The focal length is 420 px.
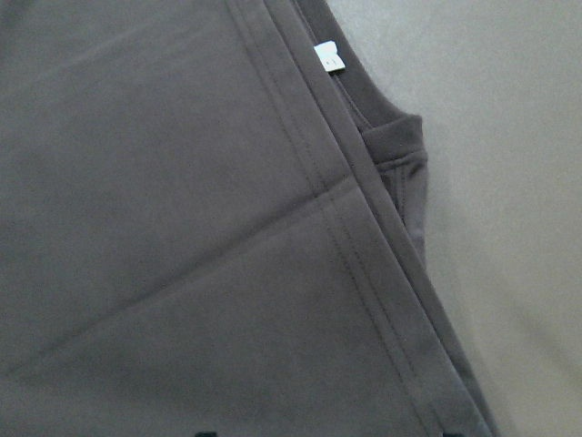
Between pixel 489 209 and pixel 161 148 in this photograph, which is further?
pixel 161 148

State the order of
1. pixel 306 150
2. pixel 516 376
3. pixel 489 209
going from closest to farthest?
pixel 516 376, pixel 489 209, pixel 306 150

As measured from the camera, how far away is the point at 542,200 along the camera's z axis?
186 mm

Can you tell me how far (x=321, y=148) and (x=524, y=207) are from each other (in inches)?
3.79

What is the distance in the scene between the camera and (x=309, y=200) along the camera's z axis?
0.670 feet

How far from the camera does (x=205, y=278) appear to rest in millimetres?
202

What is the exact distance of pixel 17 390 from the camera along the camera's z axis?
0.661 ft

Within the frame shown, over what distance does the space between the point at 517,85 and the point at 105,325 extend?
232 millimetres

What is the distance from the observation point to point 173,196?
21.8 cm

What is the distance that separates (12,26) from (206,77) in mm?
149

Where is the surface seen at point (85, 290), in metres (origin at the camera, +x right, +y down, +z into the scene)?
(-0.104, 0.037, 0.211)

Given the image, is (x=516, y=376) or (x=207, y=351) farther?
(x=207, y=351)

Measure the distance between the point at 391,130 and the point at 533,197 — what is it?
0.070 metres

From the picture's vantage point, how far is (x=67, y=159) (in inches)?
9.28

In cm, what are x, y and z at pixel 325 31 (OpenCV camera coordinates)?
(1.8, -10.2, 23.2)

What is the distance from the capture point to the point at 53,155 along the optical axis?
0.783 ft

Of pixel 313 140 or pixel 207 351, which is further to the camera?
pixel 313 140

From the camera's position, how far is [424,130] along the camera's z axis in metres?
0.205

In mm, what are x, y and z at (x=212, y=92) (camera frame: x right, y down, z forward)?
(-44, -69, 232)

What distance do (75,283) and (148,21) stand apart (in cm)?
16.0

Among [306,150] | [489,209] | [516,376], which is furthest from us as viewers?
[306,150]

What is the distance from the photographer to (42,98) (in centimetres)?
25.2

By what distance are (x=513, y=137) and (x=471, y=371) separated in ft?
0.354
